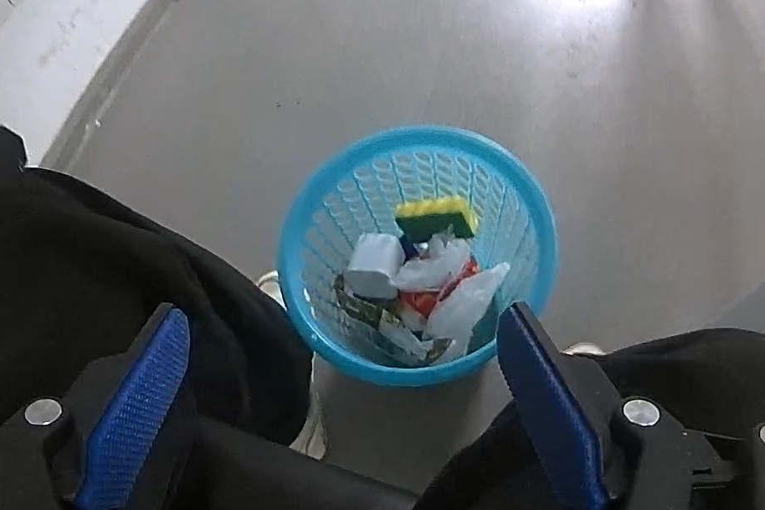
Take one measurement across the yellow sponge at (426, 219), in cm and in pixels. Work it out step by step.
Real span: about 9.4 cm
Opposite edges: (397, 223), (476, 215)
Span in the image = sqrt((476 - 397)^2 + (223 - 215)^2) = 79 px
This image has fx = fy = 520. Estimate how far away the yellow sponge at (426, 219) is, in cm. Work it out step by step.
Distance from the camera = focal length * real span / span in the image = 520 * 9.4 / 79 = 61.9 cm
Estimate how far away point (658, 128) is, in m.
0.71
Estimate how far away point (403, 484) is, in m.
0.55
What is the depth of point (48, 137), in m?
0.91
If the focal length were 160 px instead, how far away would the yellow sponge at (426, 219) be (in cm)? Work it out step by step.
Distance from the camera = focal length * real span / span in the image = 160 * 9.4 / 79 = 19.0 cm
